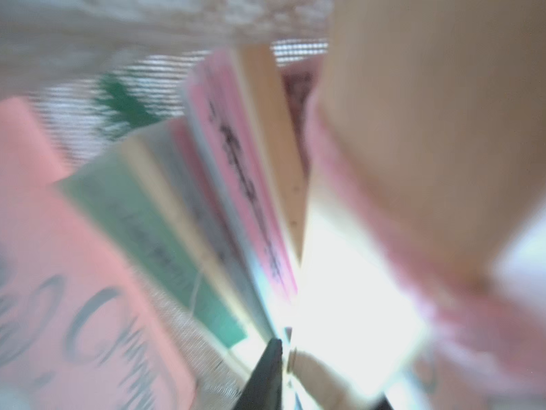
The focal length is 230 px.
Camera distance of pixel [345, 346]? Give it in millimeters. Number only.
71
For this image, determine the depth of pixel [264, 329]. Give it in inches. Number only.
4.5
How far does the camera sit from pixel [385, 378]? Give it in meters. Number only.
0.063
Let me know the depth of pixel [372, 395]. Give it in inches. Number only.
2.3
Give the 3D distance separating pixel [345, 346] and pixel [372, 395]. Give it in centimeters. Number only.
1.4
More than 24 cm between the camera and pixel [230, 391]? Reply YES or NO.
YES
